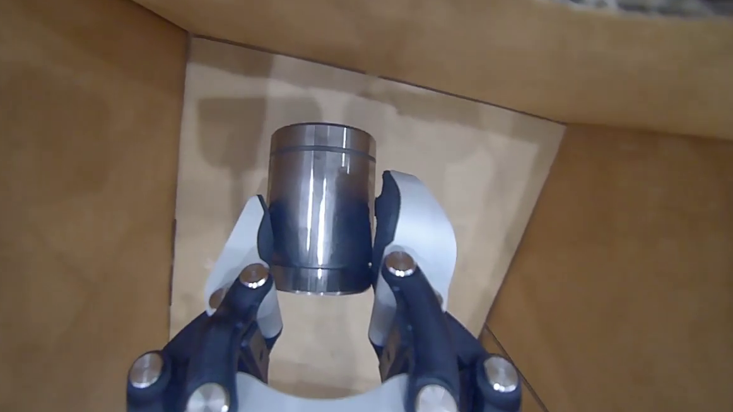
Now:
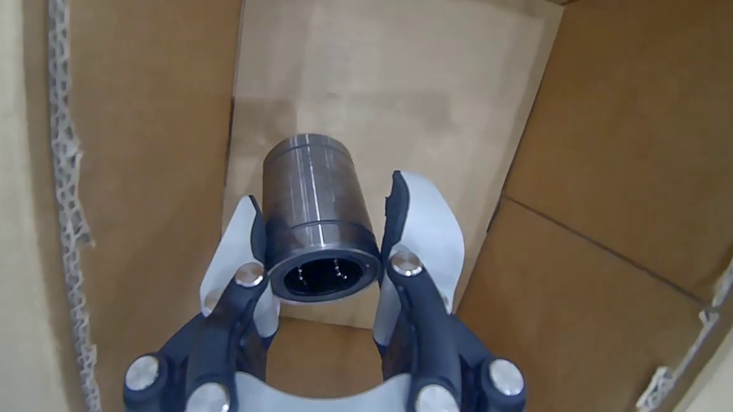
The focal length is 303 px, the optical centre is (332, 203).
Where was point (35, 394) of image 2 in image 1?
out of view
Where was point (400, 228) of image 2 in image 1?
on the gripper
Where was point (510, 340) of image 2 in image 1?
out of view
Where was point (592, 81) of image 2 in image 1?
[590, 240]
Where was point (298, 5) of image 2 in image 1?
[245, 128]
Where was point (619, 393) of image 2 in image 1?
out of view
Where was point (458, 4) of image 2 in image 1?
[434, 126]
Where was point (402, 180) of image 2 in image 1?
on the gripper
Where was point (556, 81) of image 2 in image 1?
[549, 218]
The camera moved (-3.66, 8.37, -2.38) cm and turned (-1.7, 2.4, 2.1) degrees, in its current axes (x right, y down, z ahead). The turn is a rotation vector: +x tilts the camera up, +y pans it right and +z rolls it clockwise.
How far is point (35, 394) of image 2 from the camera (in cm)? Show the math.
Match in image 1: out of view, so can't triangulate
Depth ≈ 8.9 cm
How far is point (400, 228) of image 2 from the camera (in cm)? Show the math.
Match in image 1: it moves with the camera, so can't triangulate
Depth ≈ 9.8 cm
